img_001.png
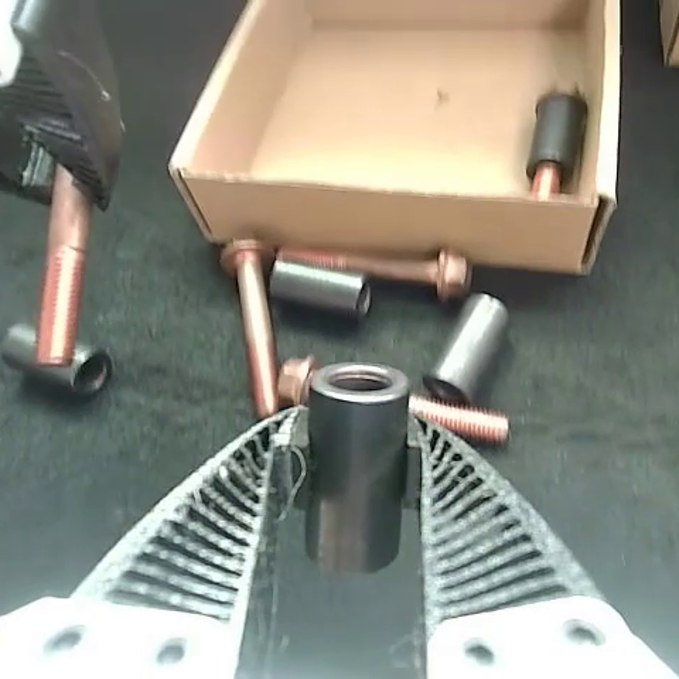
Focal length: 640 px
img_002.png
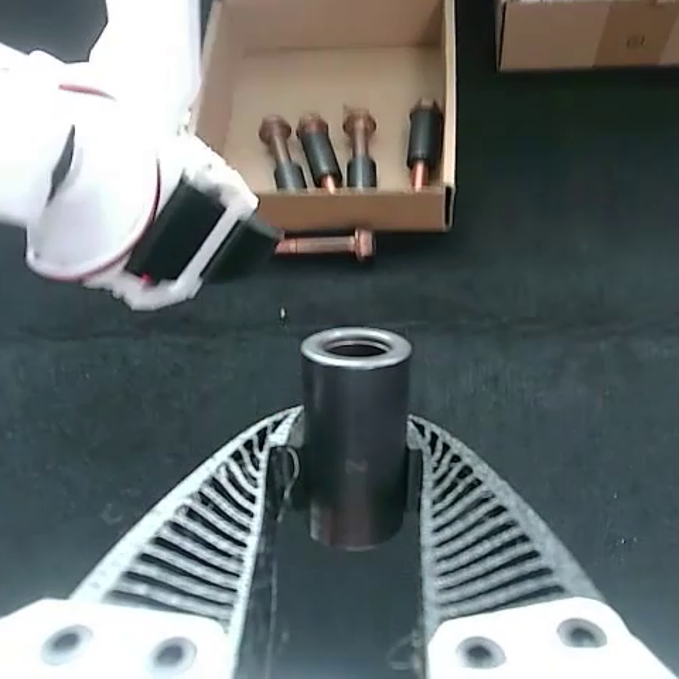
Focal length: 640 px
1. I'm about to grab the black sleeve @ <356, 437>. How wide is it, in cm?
approx. 1.9 centimeters
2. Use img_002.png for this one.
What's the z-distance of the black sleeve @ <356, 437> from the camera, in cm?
approx. 11.4 centimeters
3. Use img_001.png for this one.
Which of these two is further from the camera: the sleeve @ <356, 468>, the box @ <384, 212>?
the box
